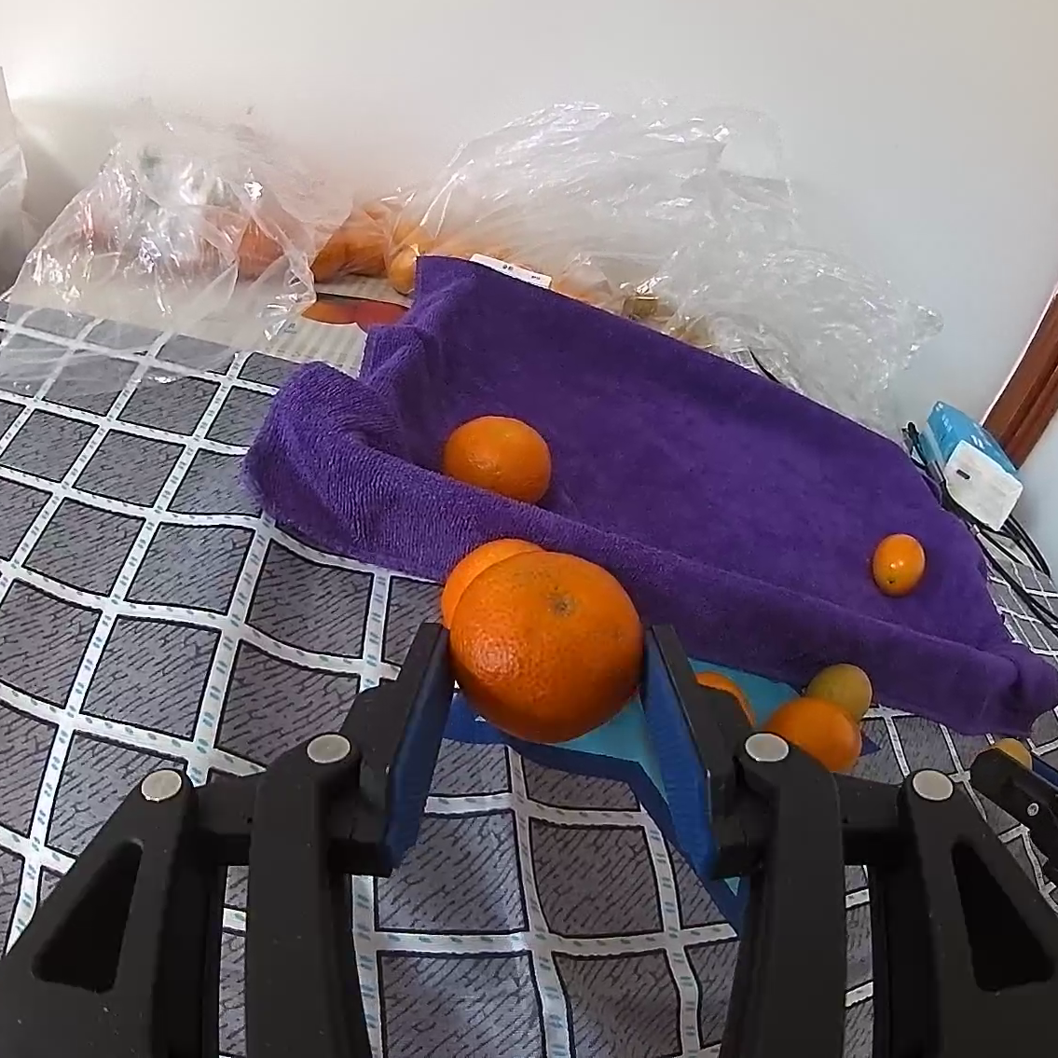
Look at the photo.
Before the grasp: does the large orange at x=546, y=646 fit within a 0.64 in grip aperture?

no

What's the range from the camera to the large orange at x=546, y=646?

I'd estimate 10.1 cm.

